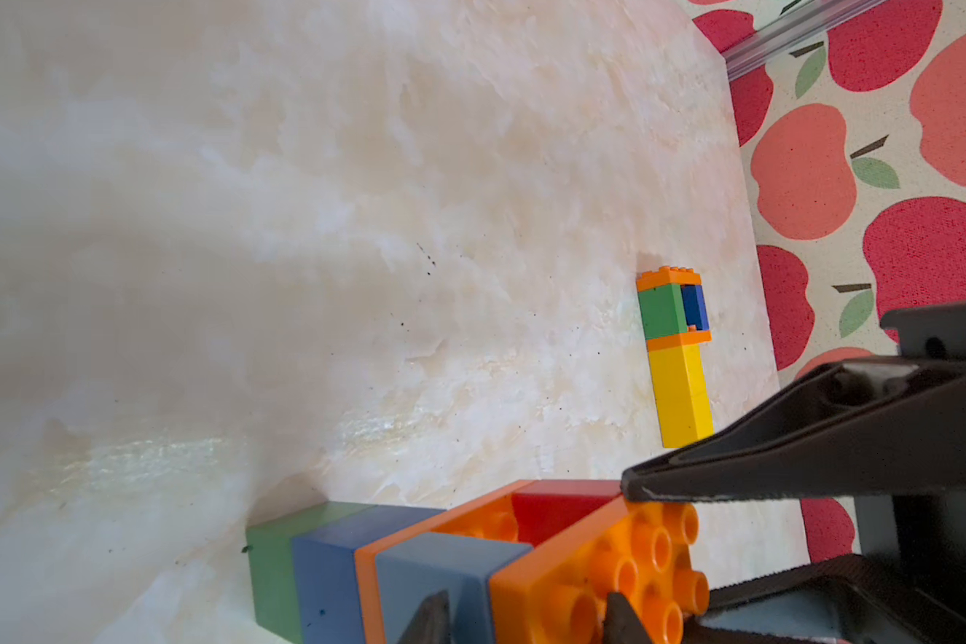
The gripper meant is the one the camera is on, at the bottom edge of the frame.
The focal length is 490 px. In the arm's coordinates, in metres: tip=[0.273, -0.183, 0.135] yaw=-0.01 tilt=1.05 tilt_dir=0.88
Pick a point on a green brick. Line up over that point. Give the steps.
Green brick: at (269, 538)
Going straight down, the gripper lands at: (524, 613)
Gap right in the picture: about -0.007 m
Gap up in the picture: about 0.006 m
Picture right, in the arm's axes = (cos(yaw), sin(yaw)) = (cos(-0.01), sin(-0.01)) = (1.000, -0.010)
Picture up, in the arm's axes = (-sin(yaw), cos(yaw)) = (0.010, 1.000)
Move = gap right * picture right + gap up * picture up = -0.007 * (1.000, -0.010) + 0.006 * (0.010, 1.000) = (-0.007, 0.006) m
New position = tip + move = (0.273, -0.183) + (-0.007, 0.006) = (0.266, -0.177) m
Distance to move = sqrt((-0.007)^2 + 0.006^2) = 0.009 m
Lined up already (within 0.02 m)? 0.009 < 0.02, so yes
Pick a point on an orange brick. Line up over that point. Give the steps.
Orange brick: at (623, 551)
Going straight down, the gripper lands at: (524, 613)
Gap right in the picture: about 0.022 m
Gap up in the picture: about 0.009 m
Picture right, in the arm's axes = (cos(yaw), sin(yaw)) = (cos(-0.01), sin(-0.01)) = (1.000, -0.010)
Picture up, in the arm's axes = (-sin(yaw), cos(yaw)) = (0.010, 1.000)
Move = gap right * picture right + gap up * picture up = 0.022 * (1.000, -0.010) + 0.009 * (0.010, 1.000) = (0.022, 0.009) m
New position = tip + move = (0.273, -0.183) + (0.022, 0.009) = (0.295, -0.174) m
Distance to move = sqrt(0.022^2 + 0.009^2) = 0.024 m
Lined up already (within 0.02 m)? 0.024 >= 0.02, so no
